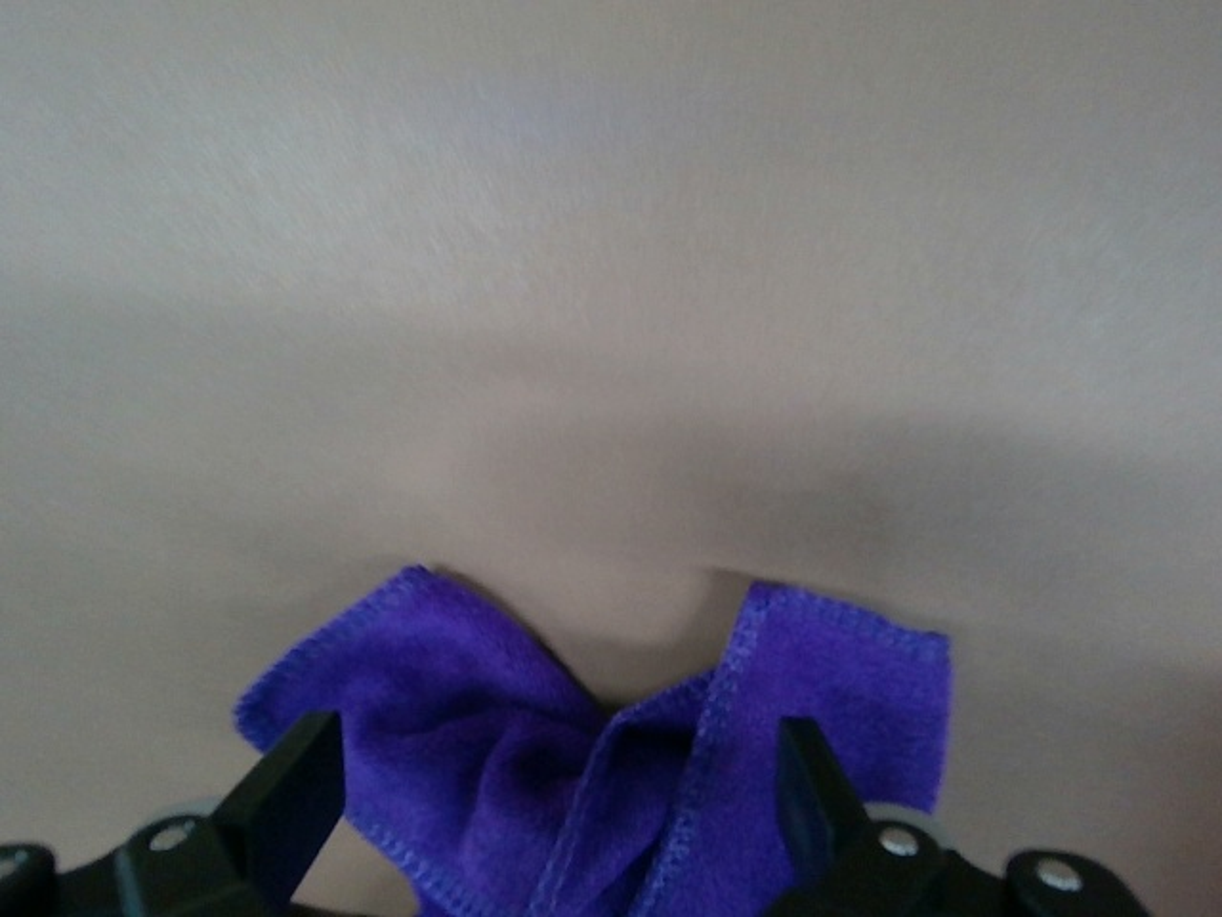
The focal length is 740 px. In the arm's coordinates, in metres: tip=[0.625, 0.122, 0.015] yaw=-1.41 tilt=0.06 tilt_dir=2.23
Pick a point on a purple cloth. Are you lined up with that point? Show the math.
Purple cloth: pixel (573, 736)
Going straight down, the gripper lands at: (570, 713)
Offset right in the picture ≈ 0.000 m
Offset up in the picture ≈ -0.004 m
Picture right, in the arm's axes = (cos(yaw), sin(yaw)) = (cos(-1.41), sin(-1.41)) = (0.160, -0.987)
Picture up, in the arm's axes = (-sin(yaw), cos(yaw)) = (0.987, 0.160)
Move = offset right × picture right + offset up × picture up = 0.000 × (0.160, -0.987) + (-0.004) × (0.987, 0.160) = (-0.004, -0.001) m
Goal = tip + move = (0.625, 0.122) + (-0.004, -0.001) = (0.621, 0.121) m
Distance to move = √((-0.004)² + (-0.001)²) = 0.004 m
Lined up (within 0.02 m)? 0.004 < 0.02, so yes
